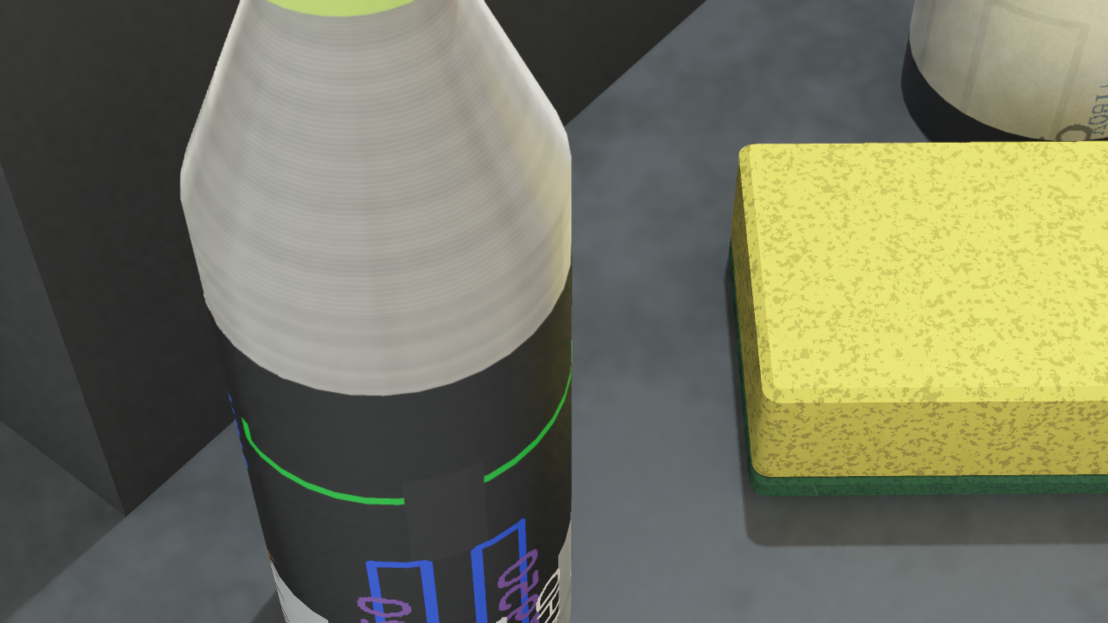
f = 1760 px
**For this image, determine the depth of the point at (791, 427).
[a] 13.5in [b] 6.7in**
a

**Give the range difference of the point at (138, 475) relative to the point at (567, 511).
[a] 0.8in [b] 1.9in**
b

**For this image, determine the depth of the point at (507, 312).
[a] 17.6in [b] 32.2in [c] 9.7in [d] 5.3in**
c

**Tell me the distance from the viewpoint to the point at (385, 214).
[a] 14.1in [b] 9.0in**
b

